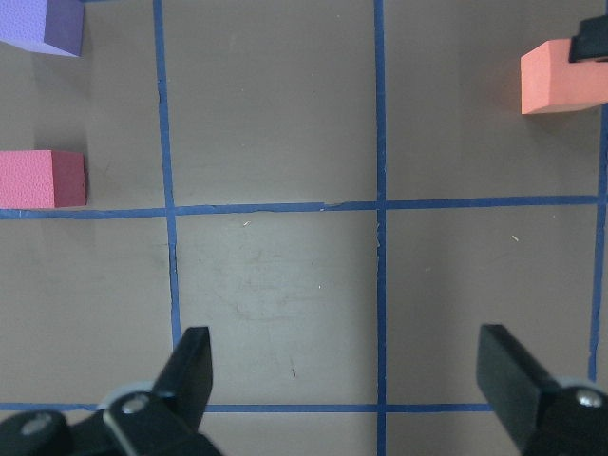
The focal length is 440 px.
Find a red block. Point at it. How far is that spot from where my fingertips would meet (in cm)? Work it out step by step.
Where the fingertips would meet: at (343, 334), depth ≈ 15.9 cm
Red block: at (39, 180), depth ≈ 45.1 cm
Ahead = object depth - fingertip depth = 45.1 - 15.9 = 29.2 cm
Right of the fingertips ≈ -28.9 cm
Down from the fingertips ≈ -8.6 cm
Total distance = √(ahead² + right² + down²) = √(29.2² + (-28.9)² + (-8.6)²) = 42.0 cm
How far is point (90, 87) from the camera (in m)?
0.496
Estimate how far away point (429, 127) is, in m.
0.484
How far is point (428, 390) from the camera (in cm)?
51.8
